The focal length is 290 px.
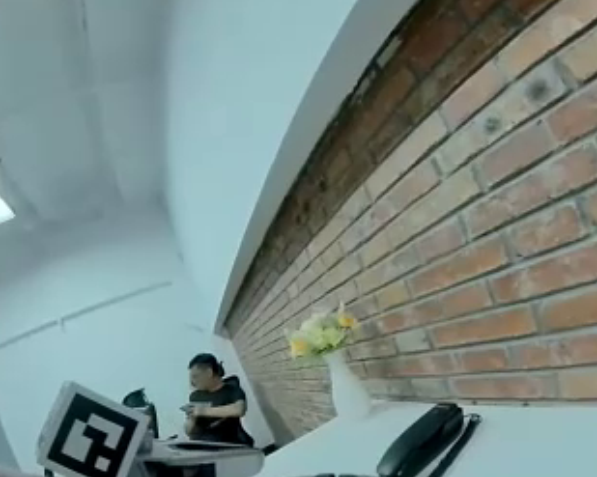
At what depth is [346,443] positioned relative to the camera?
1.747 ft

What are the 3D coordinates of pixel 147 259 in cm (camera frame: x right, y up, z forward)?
(-149.9, -15.7, 283.9)

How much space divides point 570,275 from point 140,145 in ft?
9.47

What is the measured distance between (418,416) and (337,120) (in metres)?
0.69

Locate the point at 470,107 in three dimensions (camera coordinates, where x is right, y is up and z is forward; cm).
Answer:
(24.9, 21.3, 40.1)

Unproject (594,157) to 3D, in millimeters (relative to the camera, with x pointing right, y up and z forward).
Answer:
(343, 125, 257)

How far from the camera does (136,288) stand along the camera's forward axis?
2.69 metres

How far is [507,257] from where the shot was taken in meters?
0.38

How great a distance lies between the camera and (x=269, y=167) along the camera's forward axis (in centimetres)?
72.6

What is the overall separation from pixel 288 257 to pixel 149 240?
7.787 ft

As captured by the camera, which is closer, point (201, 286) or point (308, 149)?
point (308, 149)

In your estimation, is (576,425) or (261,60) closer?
(576,425)

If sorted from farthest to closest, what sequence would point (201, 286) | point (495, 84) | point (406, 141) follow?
point (201, 286) > point (406, 141) > point (495, 84)

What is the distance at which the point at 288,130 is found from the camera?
2.044 feet

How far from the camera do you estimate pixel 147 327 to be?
2.55 m

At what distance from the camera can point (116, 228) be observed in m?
2.91

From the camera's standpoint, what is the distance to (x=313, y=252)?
2.973ft

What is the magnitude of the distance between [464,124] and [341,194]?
14.00 inches

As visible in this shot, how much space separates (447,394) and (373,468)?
234 mm

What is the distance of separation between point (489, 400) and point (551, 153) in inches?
17.01

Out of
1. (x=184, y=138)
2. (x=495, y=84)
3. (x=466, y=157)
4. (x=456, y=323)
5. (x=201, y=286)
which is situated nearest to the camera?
(x=495, y=84)

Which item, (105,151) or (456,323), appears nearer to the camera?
(456,323)

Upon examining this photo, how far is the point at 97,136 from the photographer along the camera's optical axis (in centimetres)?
218.0
